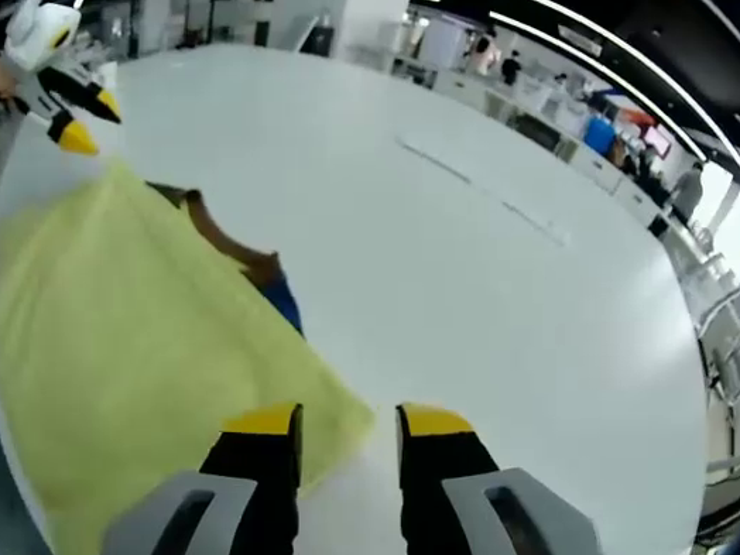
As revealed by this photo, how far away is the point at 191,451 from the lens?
112mm

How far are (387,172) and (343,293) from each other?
7.95 inches

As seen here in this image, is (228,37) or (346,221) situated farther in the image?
(228,37)

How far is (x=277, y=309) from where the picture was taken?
17.9 cm

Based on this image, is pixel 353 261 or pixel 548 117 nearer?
pixel 353 261

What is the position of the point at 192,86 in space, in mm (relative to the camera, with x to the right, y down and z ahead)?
(-405, -448, 503)

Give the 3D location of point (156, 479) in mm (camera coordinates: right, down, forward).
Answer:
(-104, 102, 95)

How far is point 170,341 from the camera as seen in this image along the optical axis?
0.147 m

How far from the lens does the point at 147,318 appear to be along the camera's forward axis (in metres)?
0.151

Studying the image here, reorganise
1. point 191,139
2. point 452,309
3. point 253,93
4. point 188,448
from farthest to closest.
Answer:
point 253,93 > point 191,139 > point 452,309 > point 188,448

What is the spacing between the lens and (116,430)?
0.333 feet

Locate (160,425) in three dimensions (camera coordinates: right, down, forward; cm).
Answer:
(-10.8, 7.9, 11.4)

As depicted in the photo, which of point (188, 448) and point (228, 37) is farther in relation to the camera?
point (228, 37)

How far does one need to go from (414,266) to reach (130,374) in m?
0.221

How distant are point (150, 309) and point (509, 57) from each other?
7701 mm

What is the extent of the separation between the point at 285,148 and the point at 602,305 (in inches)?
17.33

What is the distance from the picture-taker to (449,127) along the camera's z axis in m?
0.582

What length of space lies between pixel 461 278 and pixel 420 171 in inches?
7.44

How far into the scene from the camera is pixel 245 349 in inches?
6.29

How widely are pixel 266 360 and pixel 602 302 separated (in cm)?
37.4

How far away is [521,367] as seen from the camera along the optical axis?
0.200m

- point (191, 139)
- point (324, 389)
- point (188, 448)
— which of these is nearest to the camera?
point (188, 448)

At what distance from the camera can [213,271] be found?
0.610 feet
